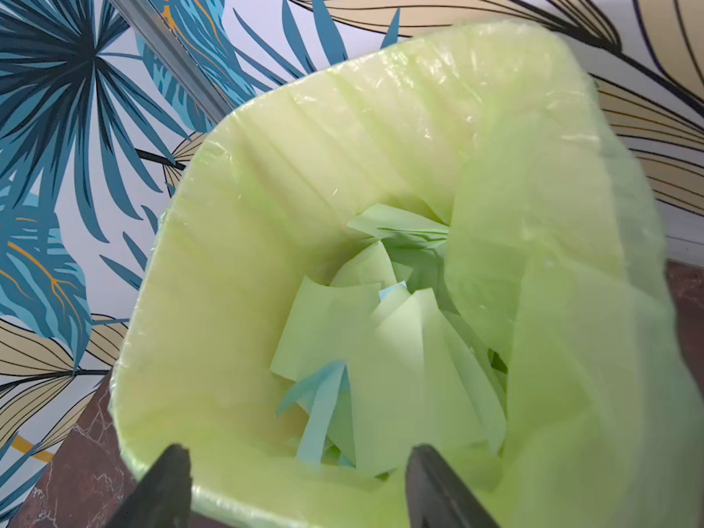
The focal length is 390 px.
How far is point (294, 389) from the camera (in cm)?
27.1
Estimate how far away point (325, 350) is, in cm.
26.9
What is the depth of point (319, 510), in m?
0.124
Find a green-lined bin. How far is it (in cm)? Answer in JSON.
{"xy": [351, 87], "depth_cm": 22.5}
